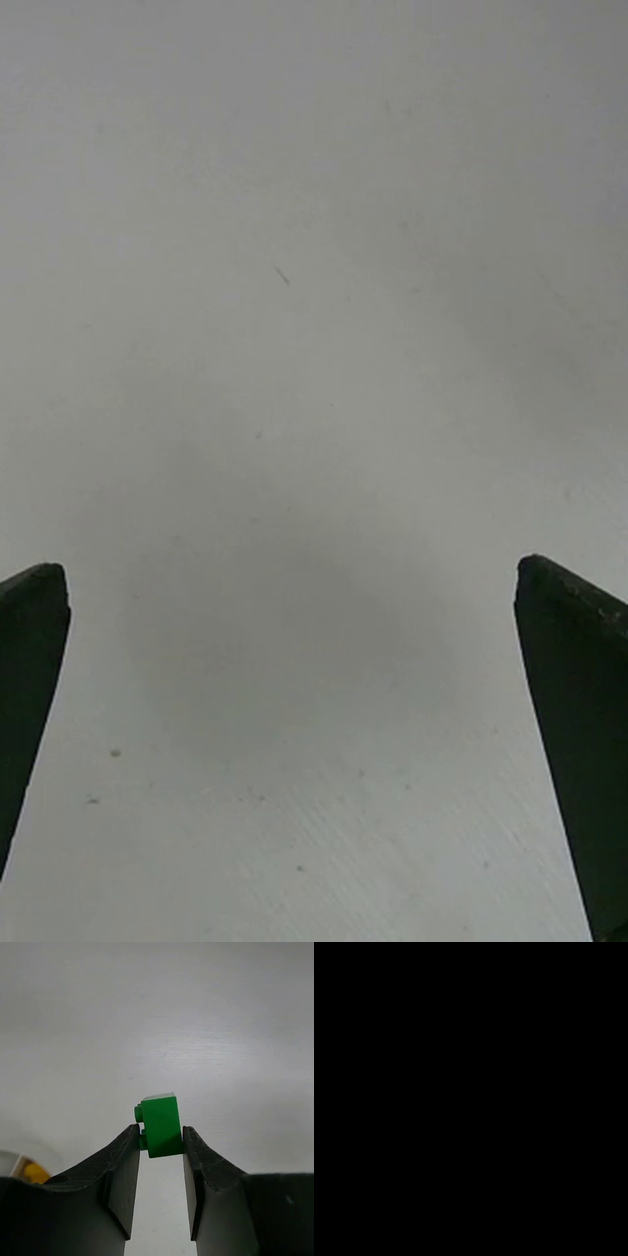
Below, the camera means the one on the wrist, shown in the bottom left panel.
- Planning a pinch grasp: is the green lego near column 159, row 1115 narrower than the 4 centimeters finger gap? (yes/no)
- yes
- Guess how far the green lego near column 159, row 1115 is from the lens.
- It's 14.7 centimeters away.
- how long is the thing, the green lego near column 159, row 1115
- I'd put the green lego near column 159, row 1115 at 3.5 centimeters.
